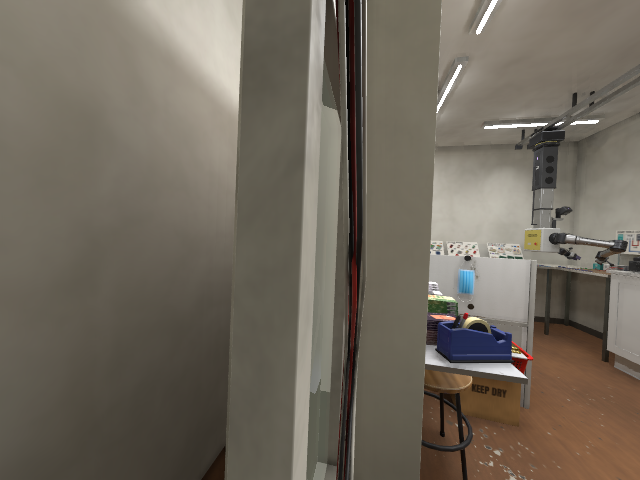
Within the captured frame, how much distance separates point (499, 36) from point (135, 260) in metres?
2.596

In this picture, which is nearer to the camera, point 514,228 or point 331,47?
point 331,47

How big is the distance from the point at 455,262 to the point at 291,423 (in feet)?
6.065

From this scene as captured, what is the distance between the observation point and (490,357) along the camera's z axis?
0.726 metres

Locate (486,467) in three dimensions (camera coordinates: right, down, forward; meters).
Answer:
(0.816, 1.115, 1.129)

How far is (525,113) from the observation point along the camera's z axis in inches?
103.26

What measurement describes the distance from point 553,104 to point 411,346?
3.442 metres

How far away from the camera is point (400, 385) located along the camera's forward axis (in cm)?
46.1

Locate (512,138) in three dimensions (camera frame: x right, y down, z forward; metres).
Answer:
(2.713, -1.431, 3.248)

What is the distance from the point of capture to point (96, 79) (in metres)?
0.573

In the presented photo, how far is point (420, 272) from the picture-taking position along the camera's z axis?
453 millimetres

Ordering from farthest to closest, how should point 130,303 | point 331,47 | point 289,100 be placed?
1. point 130,303
2. point 331,47
3. point 289,100

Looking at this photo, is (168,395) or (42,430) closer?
(42,430)

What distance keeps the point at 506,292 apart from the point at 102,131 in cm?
219.6

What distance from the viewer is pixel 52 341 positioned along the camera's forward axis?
514 millimetres

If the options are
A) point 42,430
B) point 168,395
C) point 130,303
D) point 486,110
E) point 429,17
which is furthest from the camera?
point 486,110

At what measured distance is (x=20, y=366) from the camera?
0.467 metres

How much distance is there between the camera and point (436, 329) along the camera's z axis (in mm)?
825

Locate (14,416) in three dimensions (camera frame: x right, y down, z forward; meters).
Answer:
(-0.613, 0.354, 0.462)

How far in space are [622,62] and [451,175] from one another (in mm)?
1825

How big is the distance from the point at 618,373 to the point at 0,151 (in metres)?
3.858

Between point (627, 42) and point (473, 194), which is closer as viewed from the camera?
point (627, 42)

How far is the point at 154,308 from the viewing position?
0.758 metres
